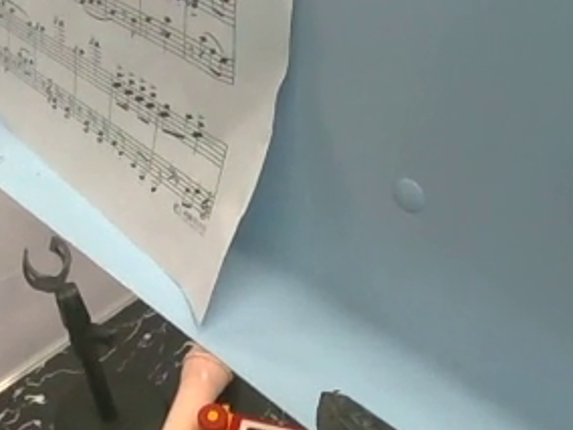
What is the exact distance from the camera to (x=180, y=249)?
0.787 ft

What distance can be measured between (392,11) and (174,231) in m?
0.099

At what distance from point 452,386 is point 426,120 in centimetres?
7.1

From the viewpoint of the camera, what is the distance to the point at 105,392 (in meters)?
0.698

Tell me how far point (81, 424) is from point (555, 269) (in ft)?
2.066

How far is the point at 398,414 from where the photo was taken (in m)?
0.207

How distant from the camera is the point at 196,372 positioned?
28.74 inches

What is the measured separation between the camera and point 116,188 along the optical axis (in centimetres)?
26.3

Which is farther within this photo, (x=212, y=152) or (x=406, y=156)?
(x=212, y=152)

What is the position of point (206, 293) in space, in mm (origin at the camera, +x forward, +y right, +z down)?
(226, -23, 23)

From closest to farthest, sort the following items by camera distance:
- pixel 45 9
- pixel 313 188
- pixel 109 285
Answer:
pixel 313 188 → pixel 45 9 → pixel 109 285

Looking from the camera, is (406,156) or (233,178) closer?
(406,156)

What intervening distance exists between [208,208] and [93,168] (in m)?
0.062

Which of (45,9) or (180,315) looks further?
(45,9)

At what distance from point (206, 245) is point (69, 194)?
0.078 m

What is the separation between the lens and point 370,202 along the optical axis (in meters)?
0.203

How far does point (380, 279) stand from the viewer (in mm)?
213

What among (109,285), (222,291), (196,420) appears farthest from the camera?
(109,285)

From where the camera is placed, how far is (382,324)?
219 millimetres

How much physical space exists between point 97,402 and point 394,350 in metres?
0.541

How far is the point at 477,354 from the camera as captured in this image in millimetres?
199

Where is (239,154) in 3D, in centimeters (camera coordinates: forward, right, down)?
(21.7, -1.3, -1.6)

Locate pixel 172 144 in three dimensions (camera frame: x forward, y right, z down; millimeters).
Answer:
(238, -34, -21)
